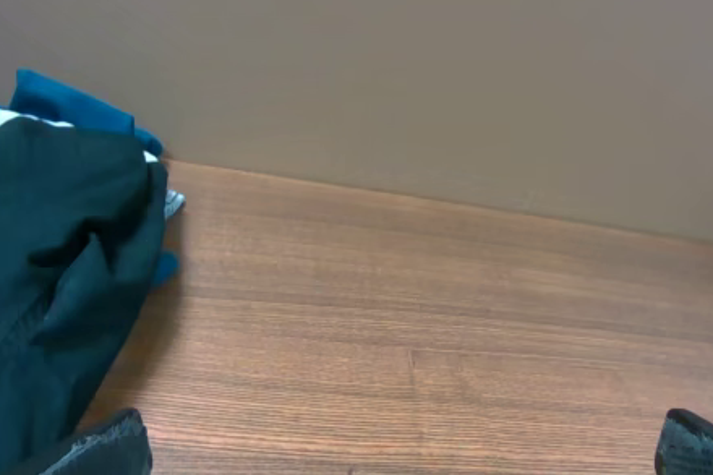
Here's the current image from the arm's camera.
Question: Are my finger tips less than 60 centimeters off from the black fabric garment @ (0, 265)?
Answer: yes

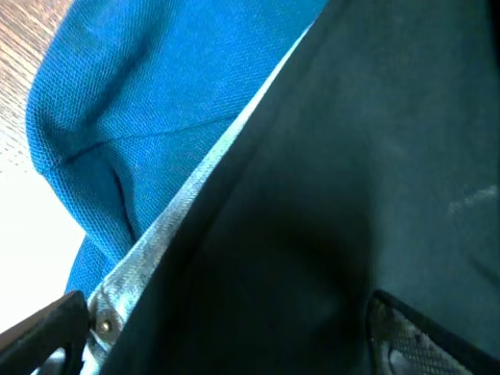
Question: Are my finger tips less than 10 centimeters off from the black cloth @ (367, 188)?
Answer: yes

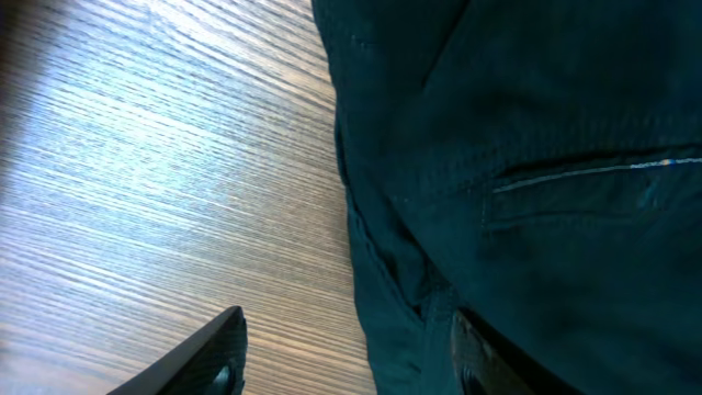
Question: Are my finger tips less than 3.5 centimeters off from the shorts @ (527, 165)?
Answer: no

